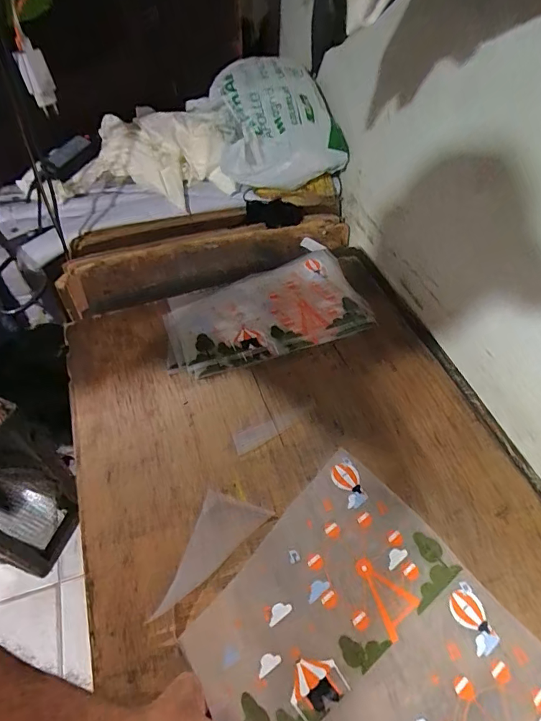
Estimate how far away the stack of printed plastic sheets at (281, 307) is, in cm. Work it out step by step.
Edges: (168, 367), (346, 278)
True span ≈ 38.3 cm
Span in pixels = √((346 - 168)² + (367 - 278)²) = 199 px
Focal length ≈ 430 px
Depth = focal length · true span / span in pixels = 430 · 38.3 / 199 = 82.8 cm
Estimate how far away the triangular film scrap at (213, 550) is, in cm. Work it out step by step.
Edges: (148, 621), (267, 509)
True span ≈ 20.7 cm
Span in pixels = √((267 - 148)² + (621 - 509)²) = 163 px
Depth = focal length · true span / span in pixels = 430 · 20.7 / 163 = 54.6 cm
